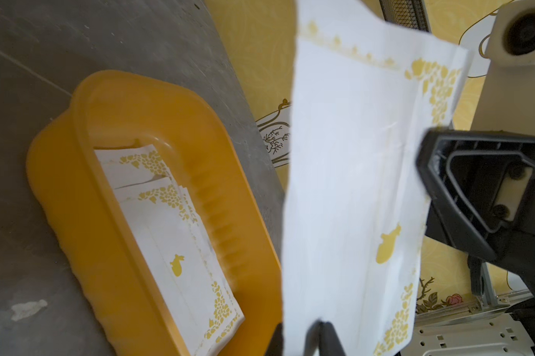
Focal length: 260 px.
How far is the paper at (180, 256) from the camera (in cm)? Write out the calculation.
Actual size ≈ 18.4 cm
Edge pixels: (131, 149), (222, 347)
Apparent size = √((222 - 131)² + (347 - 149)²) = 218 px
Depth = focal length × actual size / apparent size = 260 × 18.4 / 218 = 21.9 cm
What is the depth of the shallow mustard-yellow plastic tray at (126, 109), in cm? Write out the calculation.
Actual size ≈ 15.6 cm
Edge pixels: (82, 289), (255, 203)
Apparent size = √((255 - 82)² + (289 - 203)²) = 193 px
Depth = focal length × actual size / apparent size = 260 × 15.6 / 193 = 21.0 cm
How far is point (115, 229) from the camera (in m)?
0.133
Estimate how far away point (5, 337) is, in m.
0.126
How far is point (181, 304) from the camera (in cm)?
21.0
